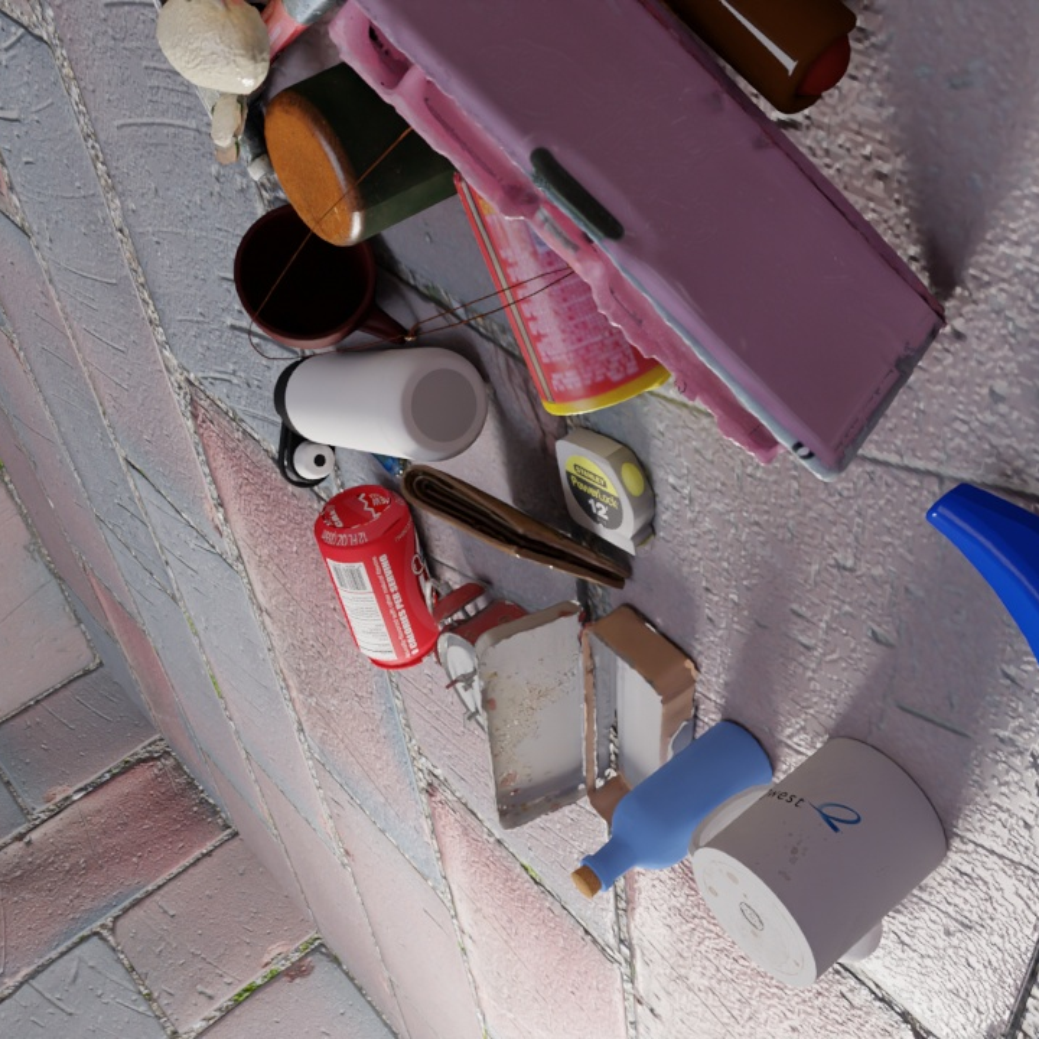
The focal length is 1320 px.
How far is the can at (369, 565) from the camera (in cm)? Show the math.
Opposite edges: (350, 487), (410, 666)
True size across the view ≈ 14.8 cm
Size in pixels = √((410 - 350)² + (666 - 487)²) = 189 px
Depth = focal length × true size / size in pixels = 1320 × 14.8 / 189 = 103.4 cm
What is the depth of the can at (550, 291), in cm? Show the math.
Opposite edges: (456, 178), (654, 388)
True size across the view ≈ 13.1 cm
Size in pixels = √((654 - 456)² + (388 - 178)²) = 289 px
Depth = focal length × true size / size in pixels = 1320 × 13.1 / 289 = 59.8 cm
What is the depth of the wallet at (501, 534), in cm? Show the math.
Opposite edges: (402, 474), (622, 588)
True size across the view ≈ 14.8 cm
Size in pixels = √((622 - 402)² + (588 - 474)²) = 248 px
Depth = focal length × true size / size in pixels = 1320 × 14.8 / 248 = 78.8 cm
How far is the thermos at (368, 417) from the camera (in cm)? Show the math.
Opposite edges: (280, 432), (487, 393)
True size across the view ≈ 14.0 cm
Size in pixels = √((487 - 280)² + (432 - 393)²) = 211 px
Depth = focal length × true size / size in pixels = 1320 × 14.0 / 211 = 87.6 cm
